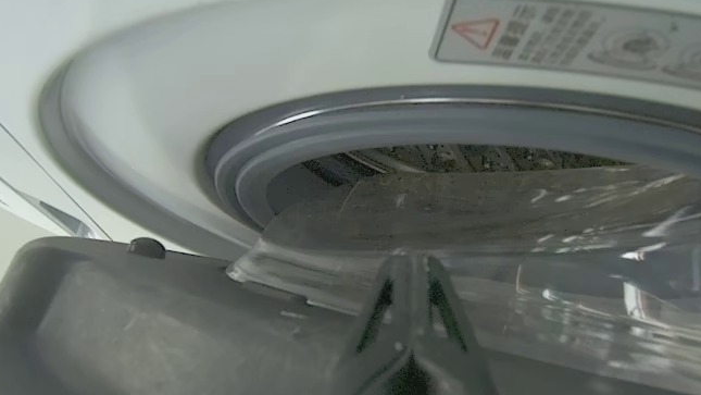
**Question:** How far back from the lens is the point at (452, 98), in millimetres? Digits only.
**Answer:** 159

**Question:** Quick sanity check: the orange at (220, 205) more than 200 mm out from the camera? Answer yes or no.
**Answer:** orange not found

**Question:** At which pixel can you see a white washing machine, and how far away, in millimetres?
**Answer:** (322, 61), 158 mm

